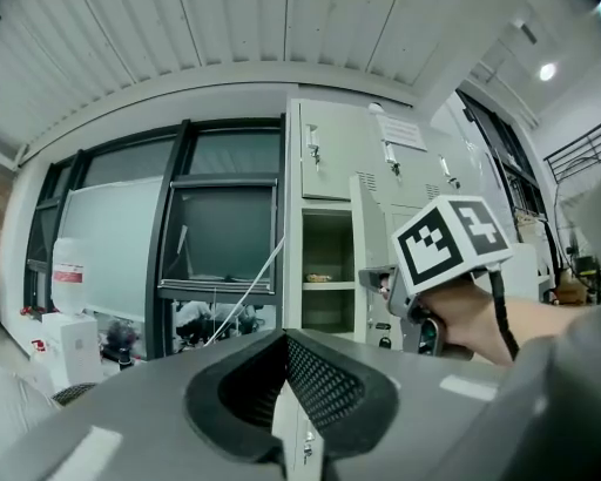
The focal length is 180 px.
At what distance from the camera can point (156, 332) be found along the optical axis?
3.125ft

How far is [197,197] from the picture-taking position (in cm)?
129.4

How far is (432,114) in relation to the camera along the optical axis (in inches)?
51.59

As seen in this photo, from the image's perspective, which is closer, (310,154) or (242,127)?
(310,154)

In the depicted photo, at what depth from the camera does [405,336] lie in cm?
17.5

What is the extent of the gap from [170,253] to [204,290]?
0.45 meters

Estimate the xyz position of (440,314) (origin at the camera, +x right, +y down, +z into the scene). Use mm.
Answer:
(141, 73, 144)

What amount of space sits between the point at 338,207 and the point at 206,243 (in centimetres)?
113.9

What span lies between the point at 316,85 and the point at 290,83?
0.22m

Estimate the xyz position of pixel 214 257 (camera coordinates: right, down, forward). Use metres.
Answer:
(-0.658, 0.128, 1.255)

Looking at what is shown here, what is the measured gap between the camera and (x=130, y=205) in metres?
1.16

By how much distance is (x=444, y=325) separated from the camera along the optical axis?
5.71 inches

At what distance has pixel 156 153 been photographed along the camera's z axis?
52.78 inches

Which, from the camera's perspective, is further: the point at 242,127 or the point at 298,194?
the point at 242,127

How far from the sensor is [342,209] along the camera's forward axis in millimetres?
514

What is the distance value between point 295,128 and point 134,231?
150.4 centimetres

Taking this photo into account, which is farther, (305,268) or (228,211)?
(228,211)

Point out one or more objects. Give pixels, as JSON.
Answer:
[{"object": "open door", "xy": [367, 246]}]
